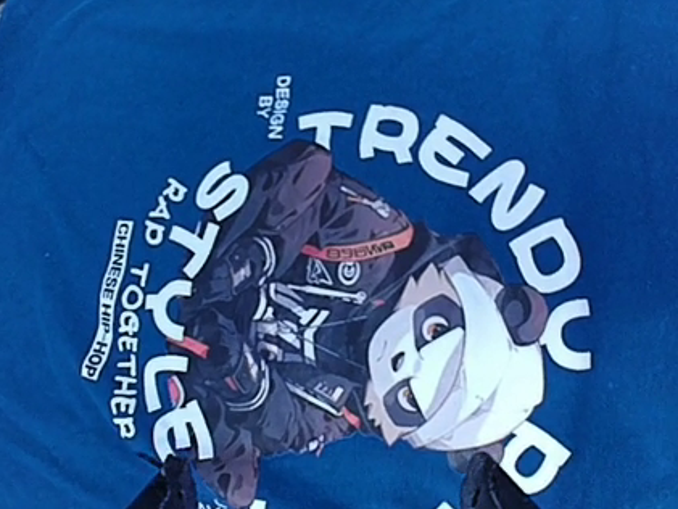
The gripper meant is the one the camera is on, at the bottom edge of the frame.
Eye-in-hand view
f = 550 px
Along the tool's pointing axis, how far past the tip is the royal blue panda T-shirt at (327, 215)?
The royal blue panda T-shirt at (327, 215) is 6.6in ahead.
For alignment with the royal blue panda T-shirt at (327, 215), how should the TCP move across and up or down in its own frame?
To center the royal blue panda T-shirt at (327, 215) on the tool axis, the gripper moves 0.1in right and 1.0in down.
